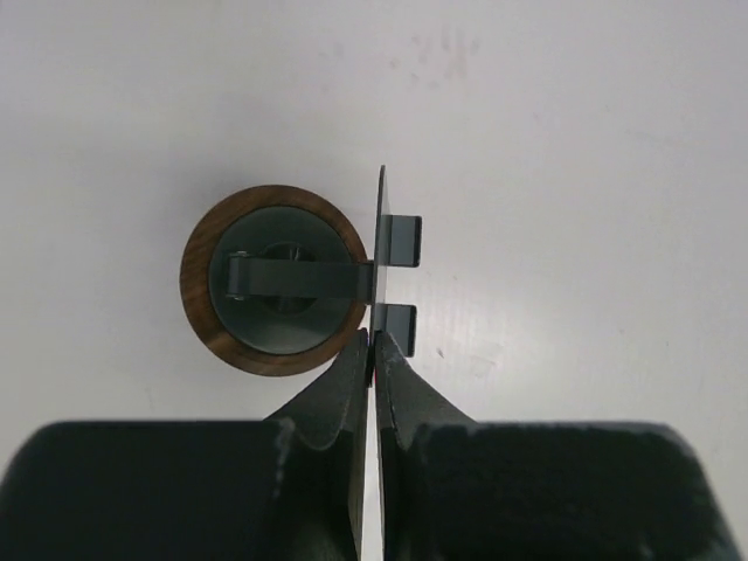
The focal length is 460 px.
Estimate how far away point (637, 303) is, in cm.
32.6
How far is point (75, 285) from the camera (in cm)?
27.2
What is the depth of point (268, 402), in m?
0.290
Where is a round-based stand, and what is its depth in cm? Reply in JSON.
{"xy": [269, 336], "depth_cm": 20.1}
